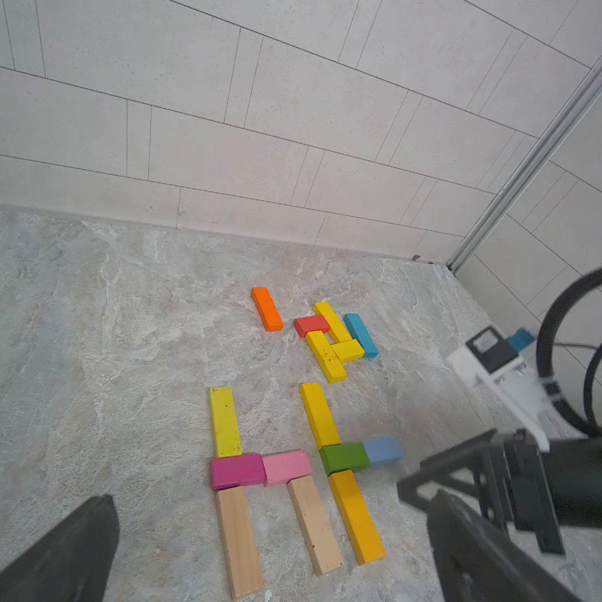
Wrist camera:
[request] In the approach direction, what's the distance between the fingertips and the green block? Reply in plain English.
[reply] Only counting the approach direction, the green block is forward of the fingertip plane by 24.3 cm.
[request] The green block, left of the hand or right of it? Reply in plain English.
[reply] Relative to my fingers, the green block is on my right.
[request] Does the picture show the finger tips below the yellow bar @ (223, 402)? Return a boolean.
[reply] True.
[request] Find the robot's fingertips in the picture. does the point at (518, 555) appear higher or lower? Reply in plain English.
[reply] In the picture, the point at (518, 555) appears lower than the robot's fingertips.
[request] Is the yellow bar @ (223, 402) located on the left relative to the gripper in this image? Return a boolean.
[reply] True
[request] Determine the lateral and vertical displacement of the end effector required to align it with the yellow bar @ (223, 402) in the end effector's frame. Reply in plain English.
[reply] To line the gripper up with the yellow bar @ (223, 402) in its own frame, it should move 6.5 cm left and 19.7 cm down.
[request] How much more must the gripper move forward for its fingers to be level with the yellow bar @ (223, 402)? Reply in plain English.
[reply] Ignoring sideways offset, the yellow bar @ (223, 402) is ahead of the fingertips along the gripper's pointing direction by 27.2 cm.
